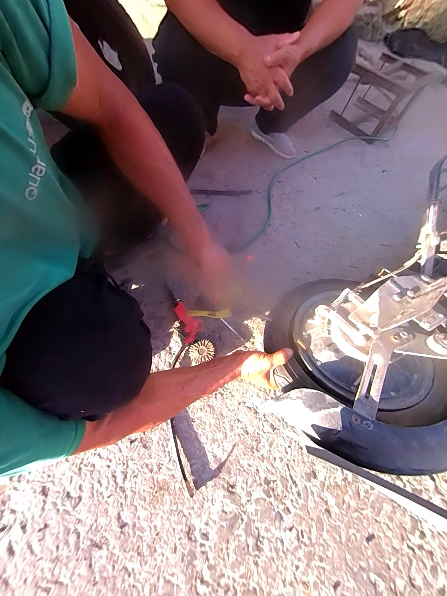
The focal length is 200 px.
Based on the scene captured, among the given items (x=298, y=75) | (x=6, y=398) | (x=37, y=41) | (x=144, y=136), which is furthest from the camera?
(x=298, y=75)

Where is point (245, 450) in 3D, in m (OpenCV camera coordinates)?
(0.055, 0.385, 0.499)

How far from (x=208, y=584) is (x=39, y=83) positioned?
33.17 inches

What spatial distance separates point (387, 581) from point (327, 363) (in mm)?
509

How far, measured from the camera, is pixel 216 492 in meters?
0.46

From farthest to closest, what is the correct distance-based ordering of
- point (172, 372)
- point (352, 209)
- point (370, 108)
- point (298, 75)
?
1. point (370, 108)
2. point (352, 209)
3. point (298, 75)
4. point (172, 372)

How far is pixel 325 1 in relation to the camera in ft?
1.70

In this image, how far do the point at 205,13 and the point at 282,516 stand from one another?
1241 mm

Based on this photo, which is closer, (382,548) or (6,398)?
(6,398)

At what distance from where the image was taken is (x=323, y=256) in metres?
0.74

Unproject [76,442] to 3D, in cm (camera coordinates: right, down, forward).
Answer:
(-18.3, 18.0, 24.6)

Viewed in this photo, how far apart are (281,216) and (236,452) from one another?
82.2 centimetres

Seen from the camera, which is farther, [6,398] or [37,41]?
[6,398]

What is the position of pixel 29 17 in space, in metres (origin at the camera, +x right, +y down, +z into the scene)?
(-0.155, -0.223, 0.157)

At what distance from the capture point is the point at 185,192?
1.155ft

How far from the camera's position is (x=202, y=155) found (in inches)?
36.58

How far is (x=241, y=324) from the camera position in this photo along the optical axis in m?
0.62

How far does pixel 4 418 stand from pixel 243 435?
0.47 m

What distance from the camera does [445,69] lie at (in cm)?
142.6

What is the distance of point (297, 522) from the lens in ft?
1.49

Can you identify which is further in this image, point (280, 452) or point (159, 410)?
point (280, 452)

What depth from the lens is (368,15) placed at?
5.073 feet

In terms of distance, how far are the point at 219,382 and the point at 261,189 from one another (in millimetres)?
832
